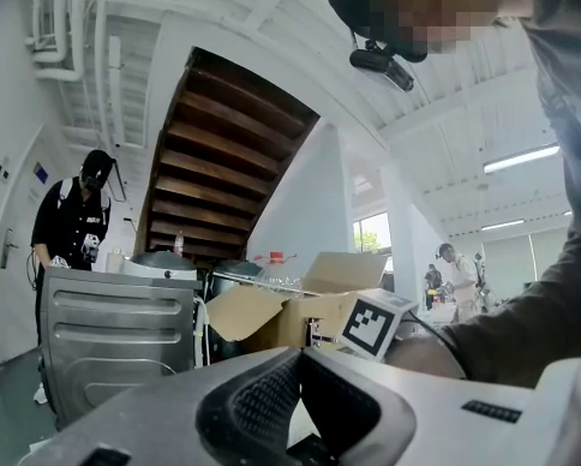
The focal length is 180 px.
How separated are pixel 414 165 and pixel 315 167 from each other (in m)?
1.725

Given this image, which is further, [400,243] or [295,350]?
[400,243]

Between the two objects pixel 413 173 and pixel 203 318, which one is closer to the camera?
pixel 203 318

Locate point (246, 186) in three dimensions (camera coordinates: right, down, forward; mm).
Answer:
(-476, -510, 1965)

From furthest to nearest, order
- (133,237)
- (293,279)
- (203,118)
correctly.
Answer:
(133,237), (203,118), (293,279)

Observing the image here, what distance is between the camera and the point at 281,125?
1729mm

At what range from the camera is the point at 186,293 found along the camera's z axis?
52.9cm

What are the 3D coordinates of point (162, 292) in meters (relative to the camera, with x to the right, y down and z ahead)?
(-0.406, 0.174, 0.486)

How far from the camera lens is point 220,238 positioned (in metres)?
2.315

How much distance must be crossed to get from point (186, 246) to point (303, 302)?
2078 millimetres

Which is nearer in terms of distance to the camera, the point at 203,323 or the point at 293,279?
the point at 203,323

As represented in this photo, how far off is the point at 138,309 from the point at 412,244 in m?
2.119

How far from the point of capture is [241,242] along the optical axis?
2495 mm

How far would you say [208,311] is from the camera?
2.373 feet

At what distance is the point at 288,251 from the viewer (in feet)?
6.067

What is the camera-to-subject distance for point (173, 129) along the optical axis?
1.368m

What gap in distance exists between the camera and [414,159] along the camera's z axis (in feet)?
7.331

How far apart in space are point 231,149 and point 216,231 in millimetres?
1070

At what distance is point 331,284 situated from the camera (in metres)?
1.138

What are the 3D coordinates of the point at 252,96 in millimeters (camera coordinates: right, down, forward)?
(-330, -1187, 1411)

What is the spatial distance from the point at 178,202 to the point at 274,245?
1.206m

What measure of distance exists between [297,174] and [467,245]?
631.0 centimetres

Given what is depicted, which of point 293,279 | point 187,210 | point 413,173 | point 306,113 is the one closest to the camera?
point 293,279
